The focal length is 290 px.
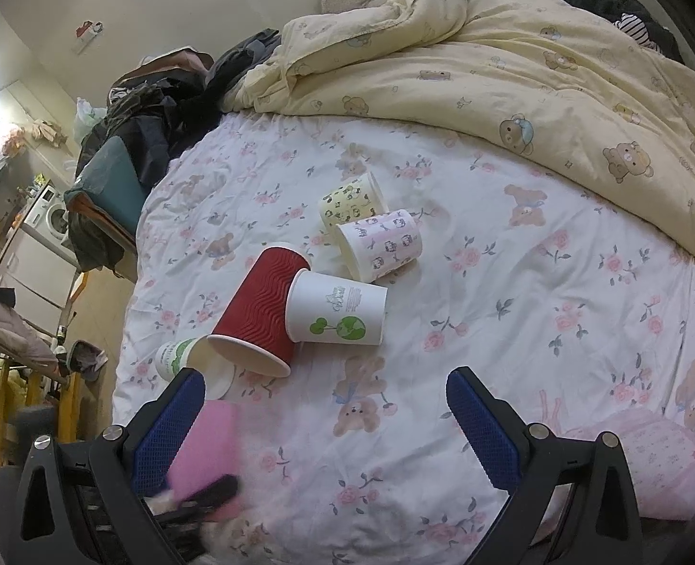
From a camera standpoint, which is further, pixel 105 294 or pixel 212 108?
pixel 105 294

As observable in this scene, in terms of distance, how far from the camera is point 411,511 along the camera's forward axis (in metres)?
0.173

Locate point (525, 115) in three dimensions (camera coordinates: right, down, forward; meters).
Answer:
(0.228, -0.209, 0.277)

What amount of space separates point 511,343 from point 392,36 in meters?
0.530

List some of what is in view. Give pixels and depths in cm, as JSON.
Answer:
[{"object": "green globe", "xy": [351, 328], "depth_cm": 24.3}, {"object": "red ribbed cup", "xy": [260, 308], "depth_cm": 25.9}]

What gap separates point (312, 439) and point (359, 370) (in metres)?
0.080

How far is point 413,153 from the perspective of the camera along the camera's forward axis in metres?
0.377

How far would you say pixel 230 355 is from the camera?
0.902 feet

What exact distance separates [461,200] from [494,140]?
11.2cm

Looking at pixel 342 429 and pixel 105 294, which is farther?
pixel 105 294

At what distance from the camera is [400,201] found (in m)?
0.350

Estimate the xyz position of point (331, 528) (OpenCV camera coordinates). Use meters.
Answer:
(-0.009, 0.205, 0.181)

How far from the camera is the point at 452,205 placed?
317mm

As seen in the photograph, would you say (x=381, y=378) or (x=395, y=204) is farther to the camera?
(x=395, y=204)

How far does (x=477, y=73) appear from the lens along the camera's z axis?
0.353 meters

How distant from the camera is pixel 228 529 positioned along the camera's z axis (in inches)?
7.59

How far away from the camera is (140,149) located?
633 mm

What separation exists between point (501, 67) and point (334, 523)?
643mm
